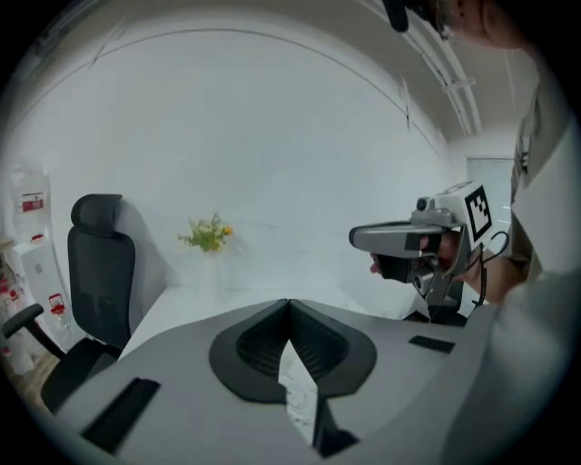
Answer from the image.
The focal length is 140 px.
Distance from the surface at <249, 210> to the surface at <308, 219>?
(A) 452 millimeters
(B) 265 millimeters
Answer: (B)
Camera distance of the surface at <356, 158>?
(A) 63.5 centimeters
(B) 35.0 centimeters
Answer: (A)
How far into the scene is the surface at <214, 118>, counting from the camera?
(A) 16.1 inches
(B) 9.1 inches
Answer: (A)
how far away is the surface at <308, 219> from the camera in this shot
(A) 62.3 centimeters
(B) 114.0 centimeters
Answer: (A)
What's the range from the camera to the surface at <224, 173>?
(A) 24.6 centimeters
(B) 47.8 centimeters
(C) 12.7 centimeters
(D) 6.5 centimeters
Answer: (B)
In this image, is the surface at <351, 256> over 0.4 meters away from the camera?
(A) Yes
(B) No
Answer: (A)
